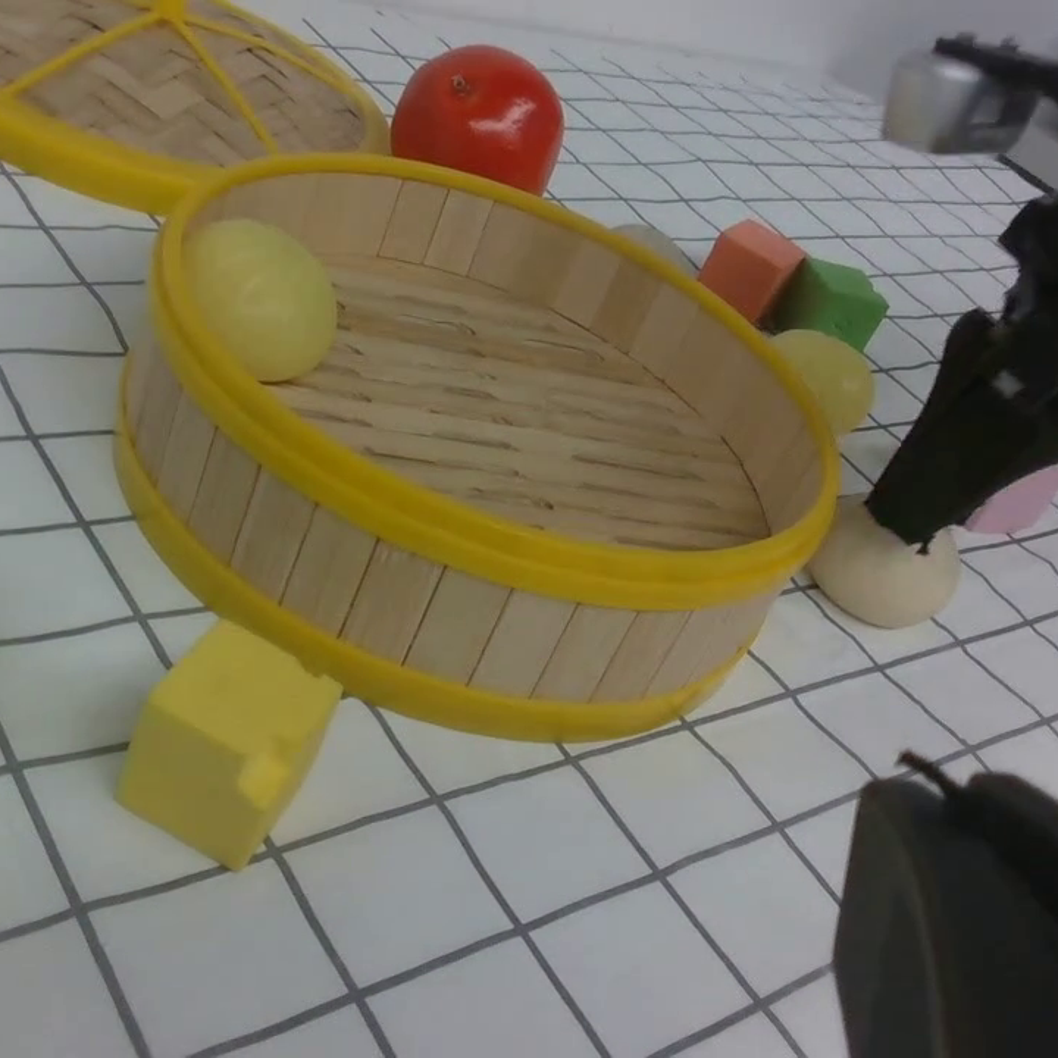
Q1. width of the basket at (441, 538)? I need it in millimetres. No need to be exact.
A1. Approx. 183 millimeters

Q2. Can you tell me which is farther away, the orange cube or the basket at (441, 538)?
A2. The orange cube

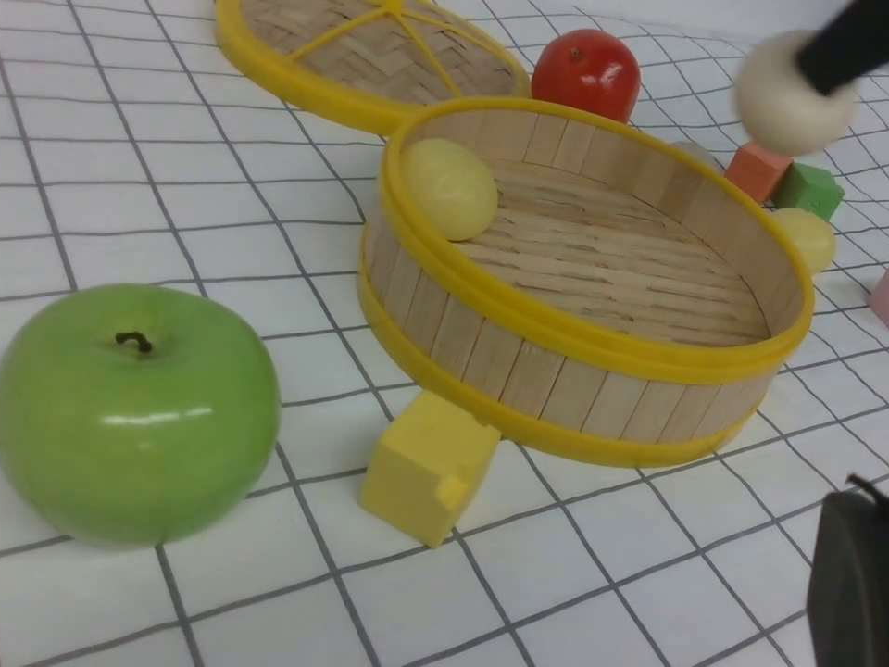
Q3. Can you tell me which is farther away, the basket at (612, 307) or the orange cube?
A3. The orange cube

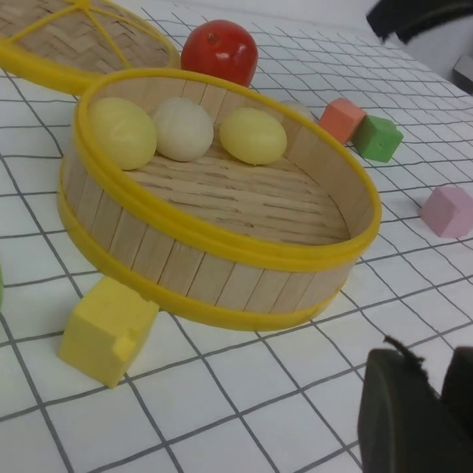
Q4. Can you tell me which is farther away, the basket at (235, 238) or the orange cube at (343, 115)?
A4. The orange cube

